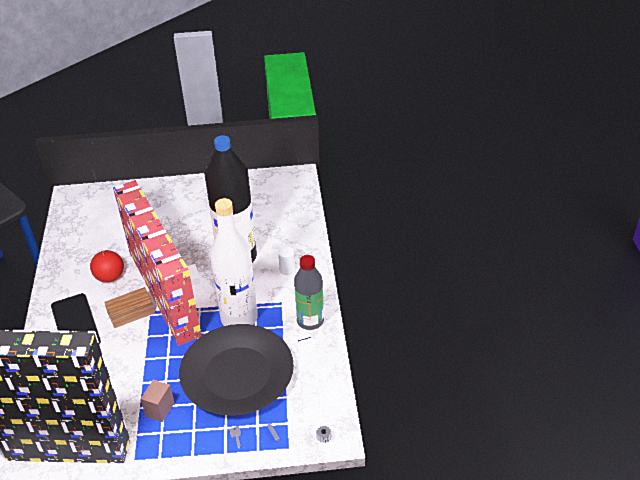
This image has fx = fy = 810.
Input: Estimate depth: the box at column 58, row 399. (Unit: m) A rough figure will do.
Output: 1.3 m
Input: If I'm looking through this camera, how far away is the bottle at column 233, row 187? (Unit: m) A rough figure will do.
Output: 1.6 m
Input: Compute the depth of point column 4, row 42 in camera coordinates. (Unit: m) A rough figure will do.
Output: 3.7 m
